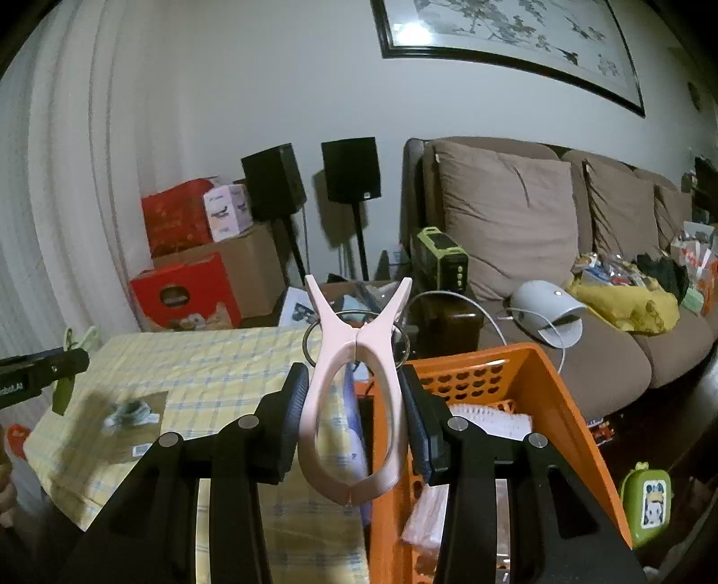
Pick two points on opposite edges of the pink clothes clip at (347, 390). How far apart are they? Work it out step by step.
Real size: about 3.7 cm
Opposite edges: (308, 389), (401, 392)
Size in the image = sqrt((401 - 308)^2 + (392 - 389)^2) = 93 px
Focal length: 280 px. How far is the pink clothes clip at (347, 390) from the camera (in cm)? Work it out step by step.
Depth = focal length * real size / size in the image = 280 * 3.7 / 93 = 11.1 cm
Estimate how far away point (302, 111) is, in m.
0.908
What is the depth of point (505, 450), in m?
0.067
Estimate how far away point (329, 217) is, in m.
1.108
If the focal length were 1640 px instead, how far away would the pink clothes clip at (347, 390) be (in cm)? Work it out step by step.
Depth = focal length * real size / size in the image = 1640 * 3.7 / 93 = 65.2 cm
